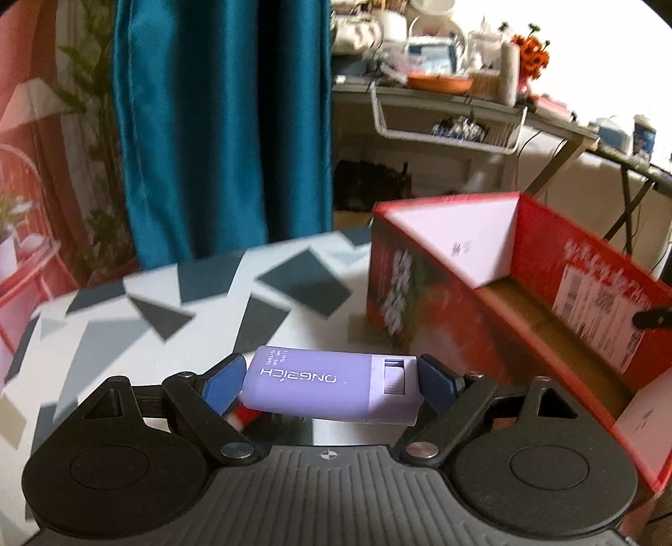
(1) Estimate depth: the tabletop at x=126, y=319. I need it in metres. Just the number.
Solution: 0.327
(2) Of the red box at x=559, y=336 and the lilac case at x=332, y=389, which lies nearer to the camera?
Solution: lilac case
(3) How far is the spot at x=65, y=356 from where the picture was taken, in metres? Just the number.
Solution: 0.264
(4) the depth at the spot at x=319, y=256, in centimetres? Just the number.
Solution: 45.1
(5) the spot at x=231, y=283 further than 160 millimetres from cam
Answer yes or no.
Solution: yes
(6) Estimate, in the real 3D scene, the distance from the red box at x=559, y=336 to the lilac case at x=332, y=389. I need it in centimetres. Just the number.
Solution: 31.1
